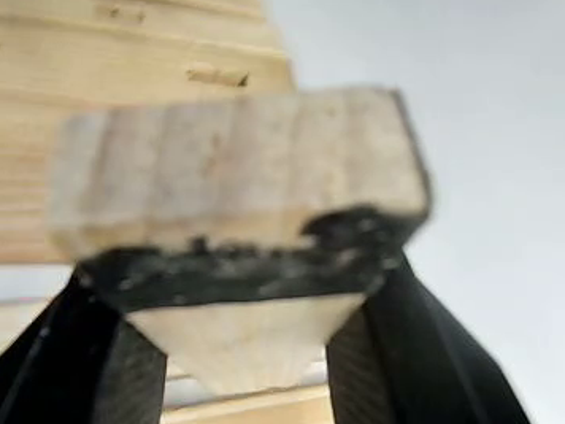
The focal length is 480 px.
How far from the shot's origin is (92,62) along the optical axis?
24.5 centimetres

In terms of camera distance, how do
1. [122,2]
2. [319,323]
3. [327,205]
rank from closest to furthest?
[327,205] → [319,323] → [122,2]

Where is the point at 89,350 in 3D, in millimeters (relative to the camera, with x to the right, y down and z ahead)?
(-25, 18, 61)

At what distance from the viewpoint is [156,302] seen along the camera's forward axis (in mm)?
63

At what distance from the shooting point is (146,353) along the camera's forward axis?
0.074m

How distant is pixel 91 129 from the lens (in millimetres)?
55

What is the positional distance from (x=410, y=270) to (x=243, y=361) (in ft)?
0.140

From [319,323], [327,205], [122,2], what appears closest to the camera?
[327,205]

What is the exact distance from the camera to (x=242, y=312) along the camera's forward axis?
6.8 centimetres

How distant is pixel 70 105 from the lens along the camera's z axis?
0.741 feet

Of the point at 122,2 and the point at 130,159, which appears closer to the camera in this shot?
the point at 130,159

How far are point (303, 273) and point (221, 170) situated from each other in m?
0.017

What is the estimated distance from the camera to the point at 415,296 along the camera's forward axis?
6.8cm

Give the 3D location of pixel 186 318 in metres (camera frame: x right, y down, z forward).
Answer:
(-0.014, 0.015, 0.069)

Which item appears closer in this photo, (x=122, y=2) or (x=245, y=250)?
(x=245, y=250)

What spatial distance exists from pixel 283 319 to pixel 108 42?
0.771 feet

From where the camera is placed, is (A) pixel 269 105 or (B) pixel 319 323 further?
(B) pixel 319 323

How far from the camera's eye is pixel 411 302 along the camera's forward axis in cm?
6.7

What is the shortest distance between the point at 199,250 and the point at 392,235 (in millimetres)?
23

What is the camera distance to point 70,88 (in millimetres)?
231

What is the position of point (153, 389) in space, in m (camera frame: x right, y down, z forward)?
(-0.021, 0.028, 0.078)

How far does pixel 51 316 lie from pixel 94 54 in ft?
0.717

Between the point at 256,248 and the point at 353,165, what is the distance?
0.048 ft
